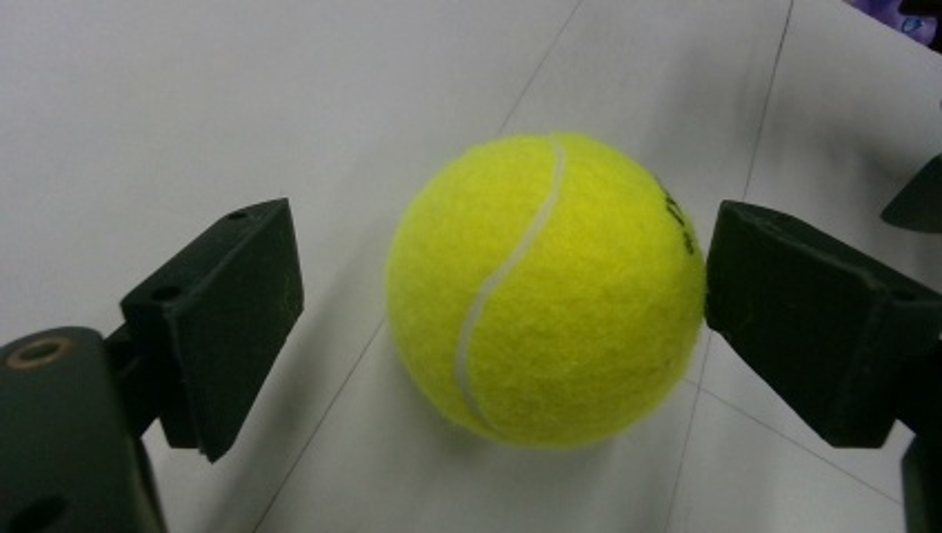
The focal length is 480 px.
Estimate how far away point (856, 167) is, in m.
0.21
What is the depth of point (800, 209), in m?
0.19
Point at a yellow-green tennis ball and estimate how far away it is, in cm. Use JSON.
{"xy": [547, 274], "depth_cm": 7.6}
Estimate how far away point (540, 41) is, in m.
0.19
